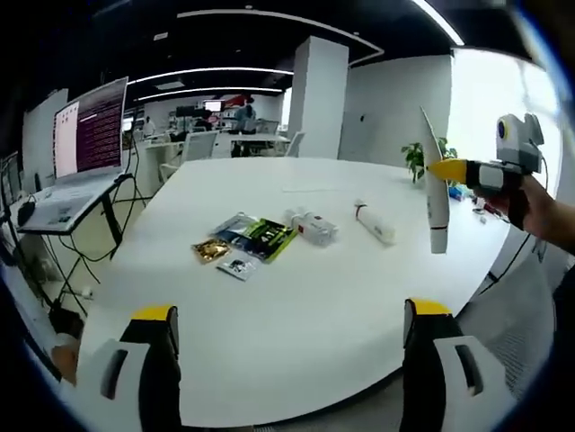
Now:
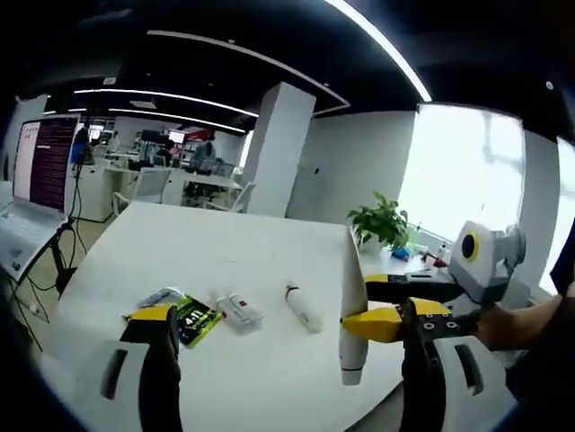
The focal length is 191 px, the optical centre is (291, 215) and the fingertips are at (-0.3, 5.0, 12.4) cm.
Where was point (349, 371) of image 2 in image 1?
[437, 230]
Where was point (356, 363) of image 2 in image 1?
[442, 220]
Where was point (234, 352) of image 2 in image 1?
[315, 262]
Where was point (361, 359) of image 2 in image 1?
[446, 217]
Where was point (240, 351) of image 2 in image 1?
[321, 261]
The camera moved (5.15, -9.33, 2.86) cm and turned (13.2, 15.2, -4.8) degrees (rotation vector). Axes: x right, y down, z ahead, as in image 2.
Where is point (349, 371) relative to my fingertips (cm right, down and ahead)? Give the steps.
In image 1: (437, 230)
Lens distortion: too large to triangulate
Depth: about 14.0 cm
Right of the camera: about 6.1 cm
Down from the camera: about 16.0 cm
From the fingertips = (right, down, depth) - fingertips = (6.1, 16.0, 14.0) - (-0.3, 5.0, 12.4) = (6.4, 11.0, 1.6) cm
Between the fingers? no
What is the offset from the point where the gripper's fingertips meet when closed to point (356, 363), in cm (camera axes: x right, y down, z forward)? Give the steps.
In image 1: (442, 220)
Lens distortion: too large to triangulate
Depth: about 13.8 cm
Right of the camera: about 6.4 cm
Down from the camera: about 14.5 cm
From the fingertips = (right, down, depth) - fingertips = (6.4, 14.5, 13.8) - (-0.3, 5.0, 12.4) = (6.7, 9.5, 1.4) cm
Between the fingers? no
